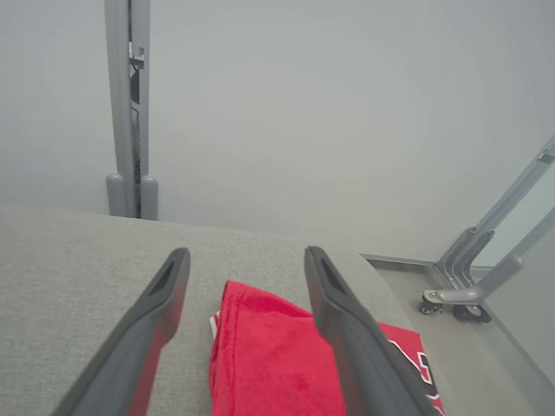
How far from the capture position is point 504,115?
28.24 inches

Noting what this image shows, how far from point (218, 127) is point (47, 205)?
454mm

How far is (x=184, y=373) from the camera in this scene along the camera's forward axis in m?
0.20

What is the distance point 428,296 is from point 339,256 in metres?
0.60

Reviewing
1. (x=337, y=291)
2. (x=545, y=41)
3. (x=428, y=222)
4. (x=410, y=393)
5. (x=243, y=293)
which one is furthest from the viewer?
(x=428, y=222)

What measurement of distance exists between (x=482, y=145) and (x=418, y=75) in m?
0.27

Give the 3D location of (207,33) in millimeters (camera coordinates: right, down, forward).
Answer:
(-124, -310, 517)

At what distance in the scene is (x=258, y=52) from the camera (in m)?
0.55

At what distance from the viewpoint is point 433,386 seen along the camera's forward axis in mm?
248

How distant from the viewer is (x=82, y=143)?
1.868 ft

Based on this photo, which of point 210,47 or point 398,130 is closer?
point 210,47

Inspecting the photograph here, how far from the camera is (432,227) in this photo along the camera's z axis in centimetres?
90.5

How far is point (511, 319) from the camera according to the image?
31.37 inches

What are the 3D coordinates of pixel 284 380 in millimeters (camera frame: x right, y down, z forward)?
(5, 124, 197)

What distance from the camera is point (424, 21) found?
57.3cm

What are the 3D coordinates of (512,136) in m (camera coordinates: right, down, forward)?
(0.565, -0.171, 0.754)

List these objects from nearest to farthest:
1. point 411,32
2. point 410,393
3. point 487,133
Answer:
point 410,393 → point 411,32 → point 487,133

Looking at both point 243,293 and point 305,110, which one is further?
point 305,110

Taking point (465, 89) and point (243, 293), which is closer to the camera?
point (243, 293)

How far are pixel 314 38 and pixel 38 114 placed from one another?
21.70 inches

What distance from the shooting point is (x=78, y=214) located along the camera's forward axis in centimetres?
32.5

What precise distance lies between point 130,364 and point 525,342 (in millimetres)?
1019

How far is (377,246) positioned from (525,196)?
0.42 metres
